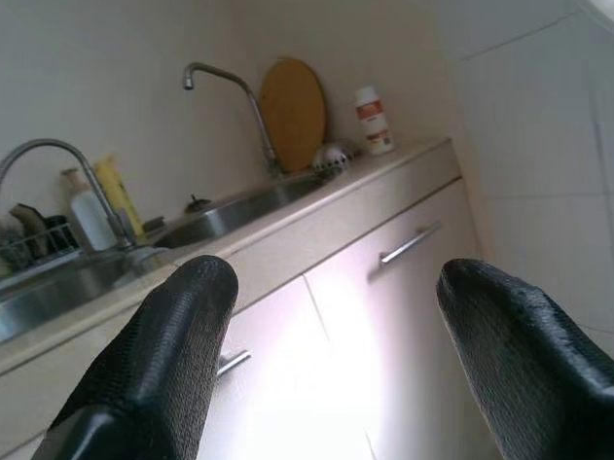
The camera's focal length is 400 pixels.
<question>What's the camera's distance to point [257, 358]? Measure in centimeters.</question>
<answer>54.1 centimeters</answer>
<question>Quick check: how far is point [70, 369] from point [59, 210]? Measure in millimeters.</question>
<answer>626 millimeters</answer>
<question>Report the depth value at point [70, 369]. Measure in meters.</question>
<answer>0.412 meters</answer>
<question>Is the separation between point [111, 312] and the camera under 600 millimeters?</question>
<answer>yes</answer>
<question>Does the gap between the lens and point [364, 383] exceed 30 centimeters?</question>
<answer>yes</answer>
